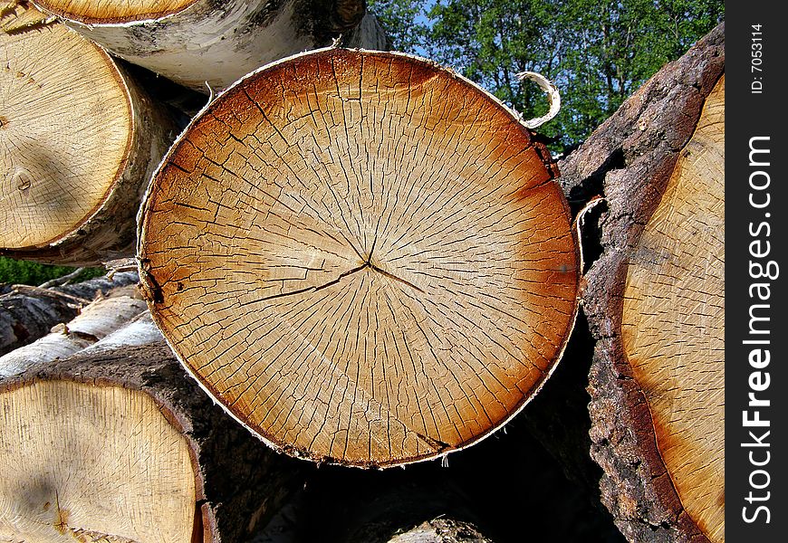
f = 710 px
The cut log seen at column 360, row 259 lies at roughly 44.8cm from the camera.
In camera coordinates, point column 717, row 221 has a depth of 45.7cm.
The distance between the camera and point column 417, row 385 comes out to 46.0cm.
